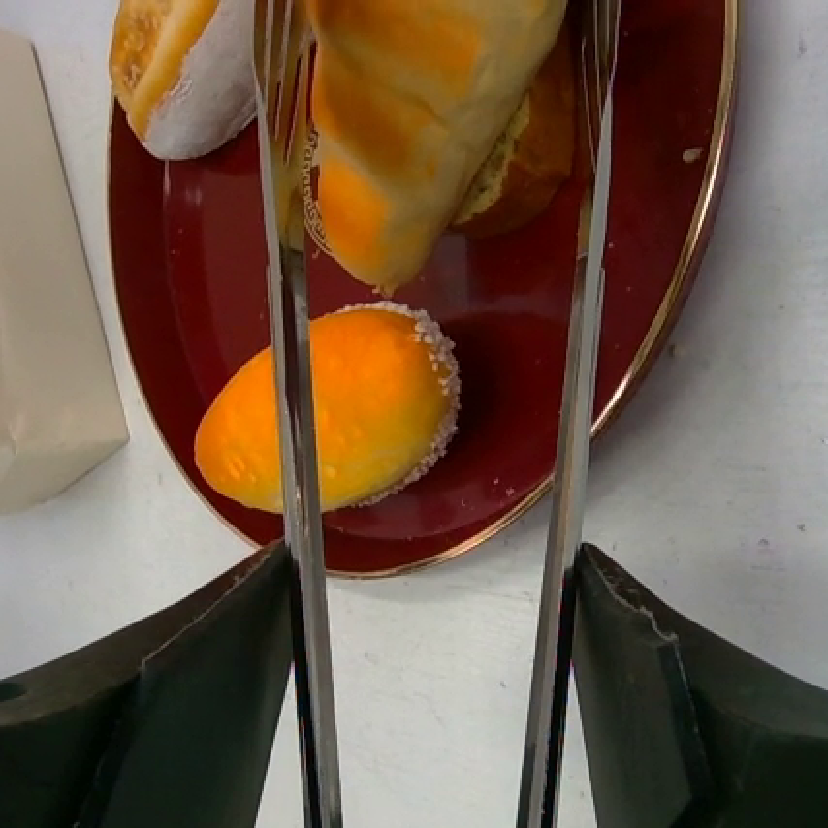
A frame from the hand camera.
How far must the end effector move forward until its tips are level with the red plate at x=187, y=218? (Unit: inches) Approximately 9.5 inches
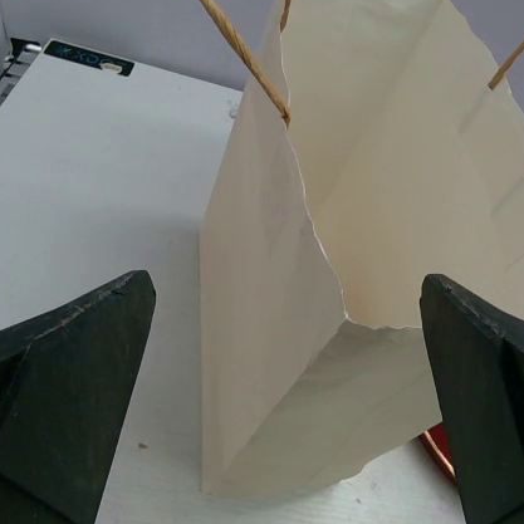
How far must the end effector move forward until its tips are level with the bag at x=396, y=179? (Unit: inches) Approximately 7.5 inches
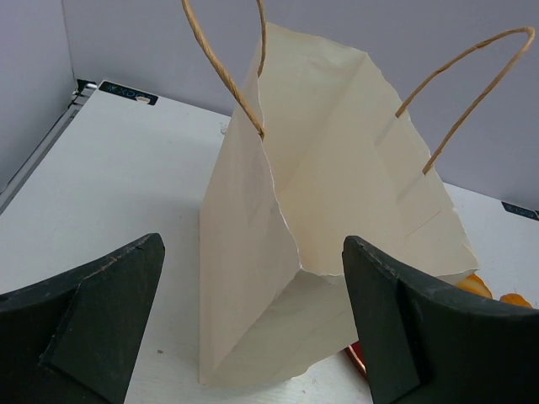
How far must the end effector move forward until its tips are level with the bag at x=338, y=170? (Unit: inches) Approximately 7.3 inches
